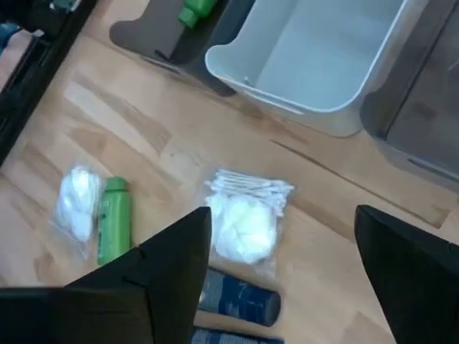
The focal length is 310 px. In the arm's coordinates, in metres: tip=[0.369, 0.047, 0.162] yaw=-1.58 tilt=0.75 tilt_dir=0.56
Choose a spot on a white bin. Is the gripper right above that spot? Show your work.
White bin: pixel (303, 57)
Going straight down, the gripper lands at: (367, 239)
Error right in the image ≈ -0.047 m
Error up in the image ≈ 0.182 m
Image right, in the arm's axes = (cos(yaw), sin(yaw)) = (cos(-1.58), sin(-1.58)) = (-0.009, -1.000)
Image up, in the arm's axes = (-sin(yaw), cos(yaw)) = (1.000, -0.009)
Move = error right × image right + error up × image up = -0.047 × (-0.009, -1.000) + 0.182 × (1.000, -0.009) = (0.182, 0.045) m
New position = tip + move = (0.369, 0.047) + (0.182, 0.045) = (0.551, 0.092) m
Length of the move = √(0.182² + 0.045²) = 0.187 m
Lined up (within 0.02 m)? 0.187 ≥ 0.02, so no
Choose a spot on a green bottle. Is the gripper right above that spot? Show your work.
Green bottle: pixel (114, 221)
Going straight down, the gripper lands at: (367, 239)
Error right in the image ≈ -0.256 m
Error up in the image ≈ 0.023 m
Image right, in the arm's axes = (cos(yaw), sin(yaw)) = (cos(-1.58), sin(-1.58)) = (-0.009, -1.000)
Image up, in the arm's axes = (-sin(yaw), cos(yaw)) = (1.000, -0.009)
Move = error right × image right + error up × image up = -0.256 × (-0.009, -1.000) + 0.023 × (1.000, -0.009) = (0.025, 0.256) m
New position = tip + move = (0.369, 0.047) + (0.025, 0.256) = (0.394, 0.303) m
Length of the move = √(0.025² + 0.256²) = 0.257 m
Lined up (within 0.02 m)? 0.257 ≥ 0.02, so no
